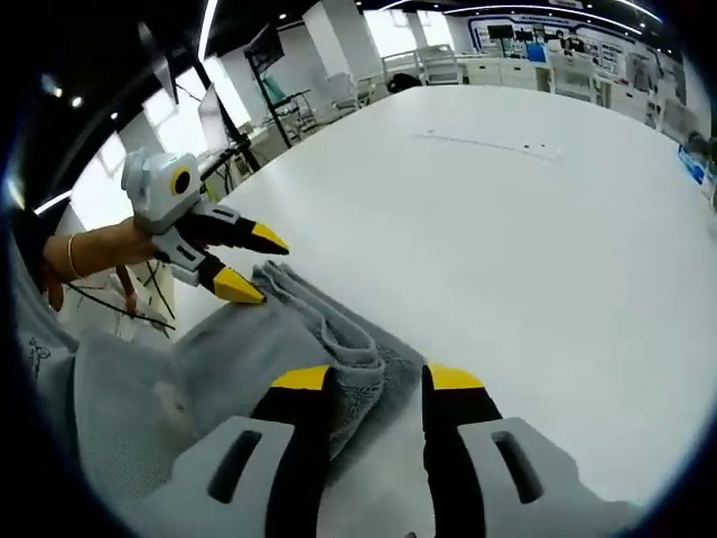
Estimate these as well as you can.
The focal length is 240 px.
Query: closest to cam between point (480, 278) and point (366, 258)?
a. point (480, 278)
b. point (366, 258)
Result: a
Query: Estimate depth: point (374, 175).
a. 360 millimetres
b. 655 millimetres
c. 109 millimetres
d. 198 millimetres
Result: a
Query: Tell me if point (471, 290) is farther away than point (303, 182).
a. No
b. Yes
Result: a
